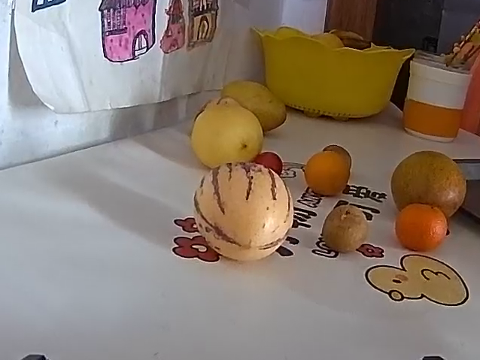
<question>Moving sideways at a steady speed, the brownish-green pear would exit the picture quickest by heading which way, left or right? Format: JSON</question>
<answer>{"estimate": "right"}</answer>
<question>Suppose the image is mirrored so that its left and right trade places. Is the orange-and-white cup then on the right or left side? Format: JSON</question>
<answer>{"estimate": "left"}</answer>
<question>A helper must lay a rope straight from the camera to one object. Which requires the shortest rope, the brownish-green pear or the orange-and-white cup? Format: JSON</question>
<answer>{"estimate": "the brownish-green pear"}</answer>
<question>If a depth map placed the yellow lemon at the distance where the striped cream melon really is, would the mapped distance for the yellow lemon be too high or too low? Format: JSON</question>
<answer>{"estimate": "too low"}</answer>
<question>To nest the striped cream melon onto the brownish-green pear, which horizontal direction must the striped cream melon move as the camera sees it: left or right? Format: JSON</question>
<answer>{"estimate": "right"}</answer>
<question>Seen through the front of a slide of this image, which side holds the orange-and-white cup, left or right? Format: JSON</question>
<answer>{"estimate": "right"}</answer>
